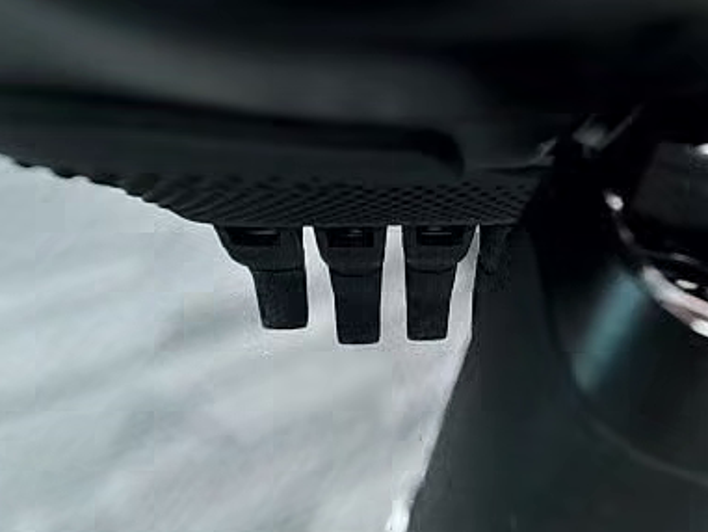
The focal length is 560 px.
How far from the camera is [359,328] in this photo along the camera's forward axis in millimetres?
171

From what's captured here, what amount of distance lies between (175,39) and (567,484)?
0.192 ft

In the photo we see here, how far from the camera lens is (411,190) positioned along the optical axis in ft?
0.257

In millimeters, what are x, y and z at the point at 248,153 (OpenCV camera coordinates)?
(-12, -13, 68)

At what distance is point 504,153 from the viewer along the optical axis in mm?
62

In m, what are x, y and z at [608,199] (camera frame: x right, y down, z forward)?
(0.026, -0.007, 0.054)

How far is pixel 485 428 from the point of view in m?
0.068

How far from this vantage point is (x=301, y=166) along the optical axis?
0.071 m

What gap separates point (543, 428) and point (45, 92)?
59mm

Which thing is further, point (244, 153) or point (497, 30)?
point (244, 153)

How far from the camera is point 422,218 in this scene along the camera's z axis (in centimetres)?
9.1

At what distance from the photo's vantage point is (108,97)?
0.057 metres

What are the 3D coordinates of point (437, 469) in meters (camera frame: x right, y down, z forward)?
(0.013, 0.031, 0.085)

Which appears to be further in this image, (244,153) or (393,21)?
(244,153)

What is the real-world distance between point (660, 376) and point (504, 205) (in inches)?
1.50

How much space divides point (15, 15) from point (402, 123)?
1.33 inches

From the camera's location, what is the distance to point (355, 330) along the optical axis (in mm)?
172

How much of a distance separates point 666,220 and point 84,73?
5.6 cm

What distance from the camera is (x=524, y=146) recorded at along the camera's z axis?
0.060 m

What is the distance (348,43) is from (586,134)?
0.086 ft
